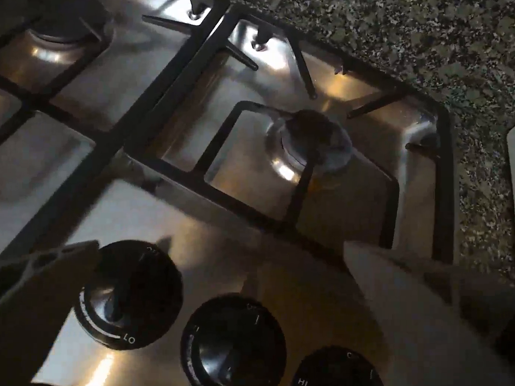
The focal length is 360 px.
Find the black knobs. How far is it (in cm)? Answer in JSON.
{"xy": [232, 349], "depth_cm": 20.5}
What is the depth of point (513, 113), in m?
0.41
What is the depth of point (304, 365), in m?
0.22
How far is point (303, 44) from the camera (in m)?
0.39
